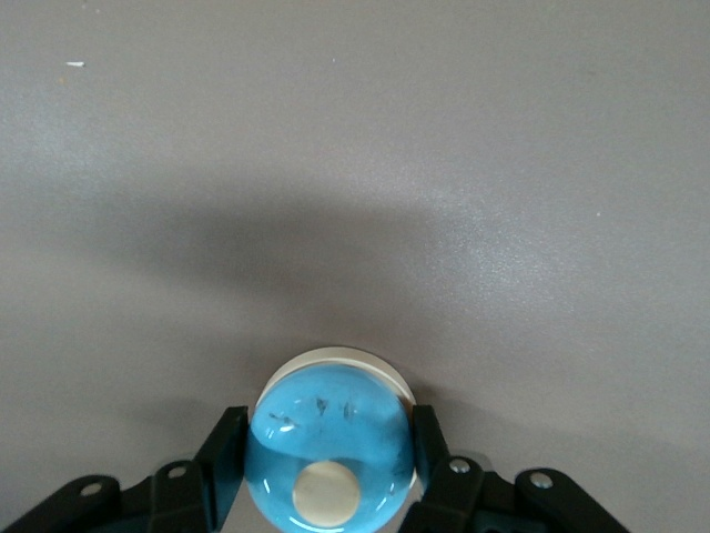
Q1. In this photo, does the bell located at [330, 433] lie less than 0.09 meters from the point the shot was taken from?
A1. No.

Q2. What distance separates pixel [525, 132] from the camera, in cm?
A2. 15.3 centimeters.

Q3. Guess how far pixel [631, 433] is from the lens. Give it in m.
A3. 0.158 meters.

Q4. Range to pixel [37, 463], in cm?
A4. 16.8 centimeters.

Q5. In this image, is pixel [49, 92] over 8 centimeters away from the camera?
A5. Yes.

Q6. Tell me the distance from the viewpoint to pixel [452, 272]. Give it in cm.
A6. 15.7 centimeters.

